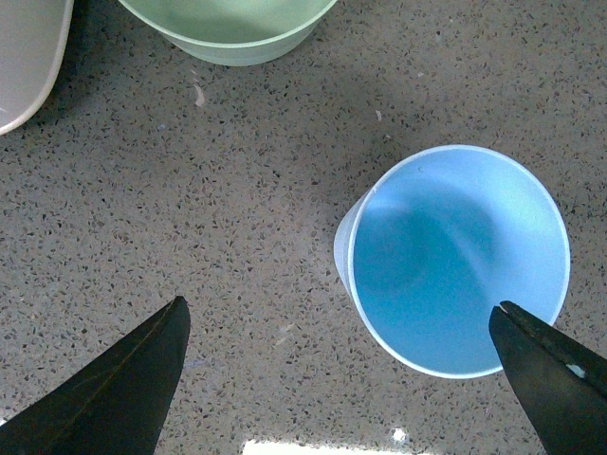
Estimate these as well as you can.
- Is the green bowl near column 224, row 32 higher or lower than the gripper's aim point in the wrist camera, and by what distance? Use a full sentence.
- In the wrist camera image, the vertical offset of the green bowl near column 224, row 32 from the gripper's pointing line is 0.062 m up.
- Still short of the green bowl near column 224, row 32 after the jaws advance 0.1 m straight ahead?
- Yes.
- How far is the green bowl near column 224, row 32 laterally from where the fingertips are? Use a full sentence.
- Seen from the wrist camera, the green bowl near column 224, row 32 is offset from the fingertips by 0.050 m to the left.
